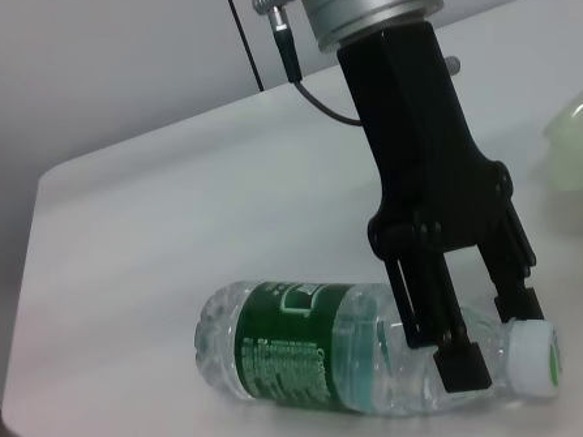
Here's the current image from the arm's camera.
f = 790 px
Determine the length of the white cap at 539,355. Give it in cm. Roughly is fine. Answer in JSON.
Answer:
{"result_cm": 3}
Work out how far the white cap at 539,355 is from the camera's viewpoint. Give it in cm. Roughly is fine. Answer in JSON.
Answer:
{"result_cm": 34}
